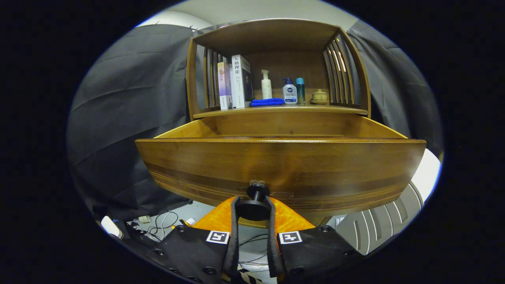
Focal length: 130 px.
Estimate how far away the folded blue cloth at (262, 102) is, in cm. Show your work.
Physical size ≈ 13.4 cm
Opposite edges: (250, 103), (284, 101)
Apparent size = sqrt((284 - 250)^2 + (103 - 101)^2) = 34 px
Distance from the camera = focal length * physical size / apparent size = 130 * 13.4 / 34 = 51.2 cm
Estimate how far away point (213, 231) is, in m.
0.066
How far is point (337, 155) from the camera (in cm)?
11.3
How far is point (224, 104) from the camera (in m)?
0.478
